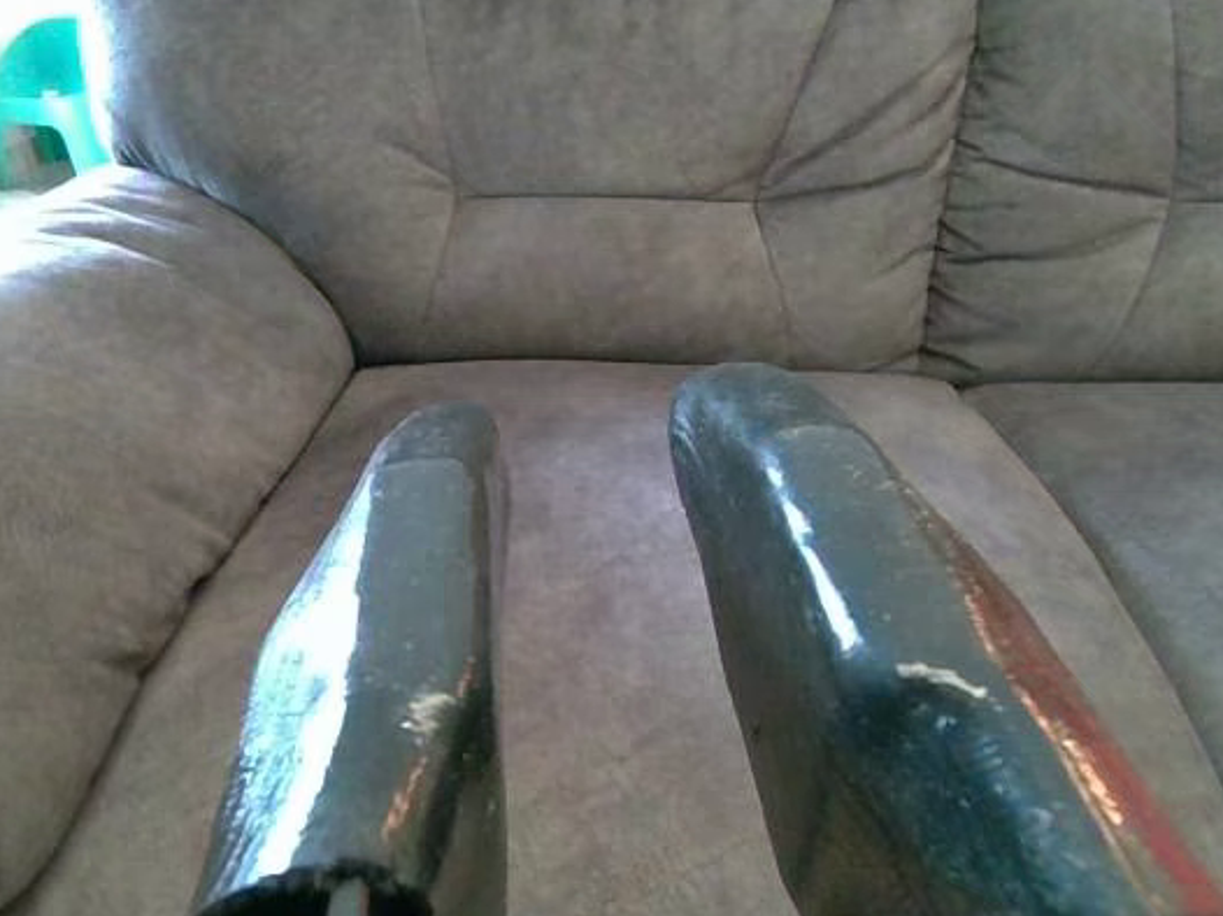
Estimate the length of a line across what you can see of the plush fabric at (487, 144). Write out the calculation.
Actual size ≈ 63.0 cm
Endpoints: (117, 144), (949, 144)
Size in the image = 949 - 117 = 832 px
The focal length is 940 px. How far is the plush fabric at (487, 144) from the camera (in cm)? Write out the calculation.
Depth = focal length × actual size / size in the image = 940 × 63.0 / 832 = 71.2 cm
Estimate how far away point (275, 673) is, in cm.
6.1
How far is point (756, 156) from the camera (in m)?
0.68
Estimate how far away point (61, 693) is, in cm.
37.2
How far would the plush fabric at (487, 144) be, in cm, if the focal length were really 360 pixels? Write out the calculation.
Depth = focal length × actual size / size in the image = 360 × 63.0 / 832 = 27.3 cm
